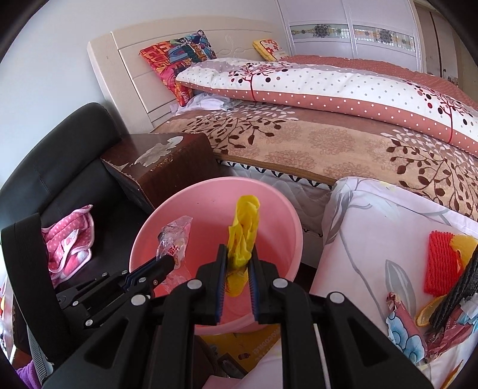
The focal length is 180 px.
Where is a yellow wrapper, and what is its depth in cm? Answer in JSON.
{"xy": [243, 231], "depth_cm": 10.8}
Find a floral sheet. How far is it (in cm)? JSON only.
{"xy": [377, 227], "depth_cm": 18.8}
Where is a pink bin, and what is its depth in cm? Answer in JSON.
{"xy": [209, 201], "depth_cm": 30.7}
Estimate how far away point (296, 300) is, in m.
0.066
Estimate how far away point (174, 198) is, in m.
0.280
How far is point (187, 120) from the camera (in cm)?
64.6
